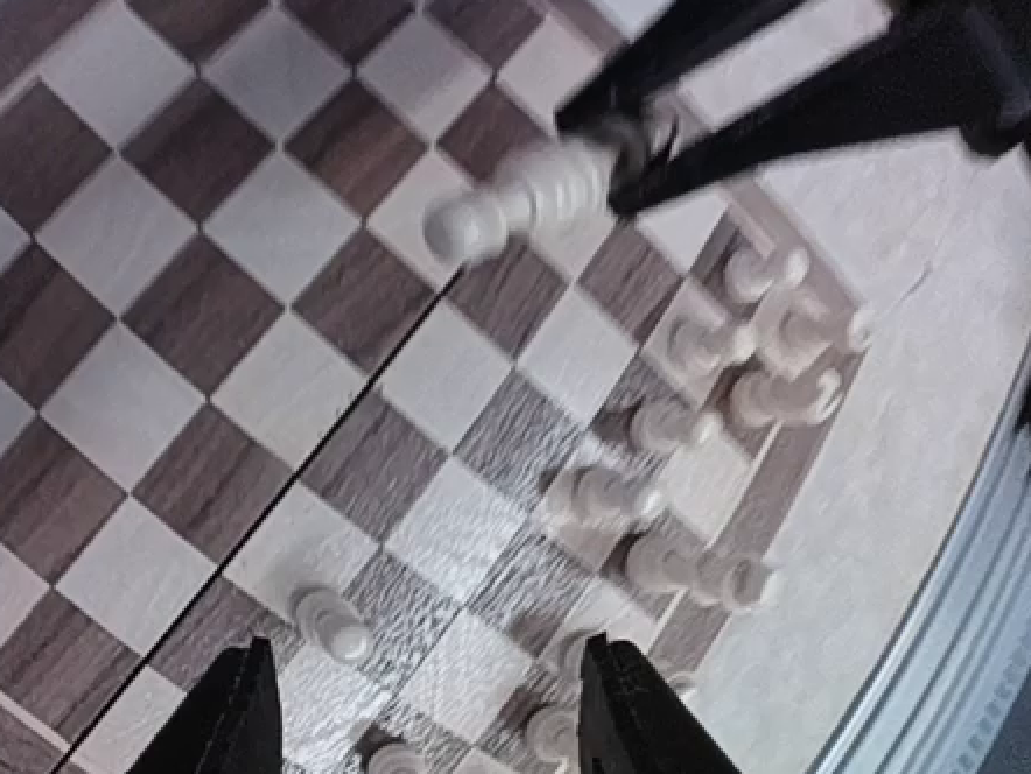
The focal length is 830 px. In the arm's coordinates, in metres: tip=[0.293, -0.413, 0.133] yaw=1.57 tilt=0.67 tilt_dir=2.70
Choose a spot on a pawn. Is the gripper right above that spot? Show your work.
Pawn: pixel (330, 623)
Spot straight below the gripper: (286, 538)
Gap right in the picture ≈ 0.010 m
Gap up in the picture ≈ -0.022 m
Picture right, in the arm's axes = (cos(yaw), sin(yaw)) = (cos(1.57), sin(1.57)) = (0.001, 1.000)
Picture up, in the arm's axes = (-sin(yaw), cos(yaw)) = (-1.000, 0.001)
Move = gap right * picture right + gap up * picture up = 0.010 * (0.001, 1.000) + (-0.022) * (-1.000, 0.001) = (0.022, 0.010) m
Goal = tip + move = (0.293, -0.413) + (0.022, 0.010) = (0.315, -0.403) m
Length of the move = sqrt(0.022^2 + 0.010^2) = 0.024 m
Lined up (within 0.02 m)? 0.024 >= 0.02, so no
